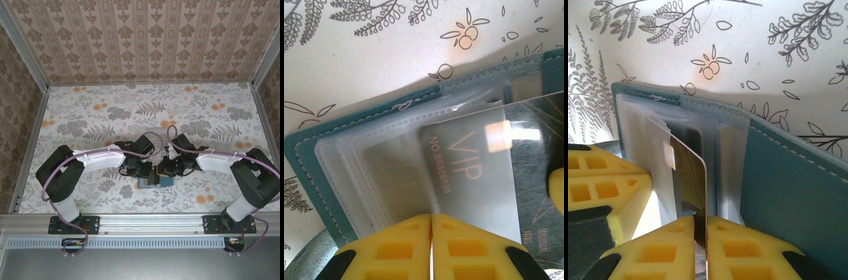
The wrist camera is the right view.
| less depth (the spot at pixel (674, 246) vs the credit card seen at (691, 175)) | the spot at pixel (674, 246) |
| depth to the spot at pixel (710, 71) | 0.092 m |
| depth order the spot at pixel (646, 38) vs the spot at pixel (603, 259) - farther | the spot at pixel (646, 38) |
| farther from camera (the spot at pixel (691, 207) vs the spot at pixel (838, 72)) | the spot at pixel (691, 207) |
| 3D dist the spot at pixel (674, 246) to the spot at pixel (603, 259) | 0.020 m |
| camera range to the spot at pixel (624, 10) | 0.110 m |
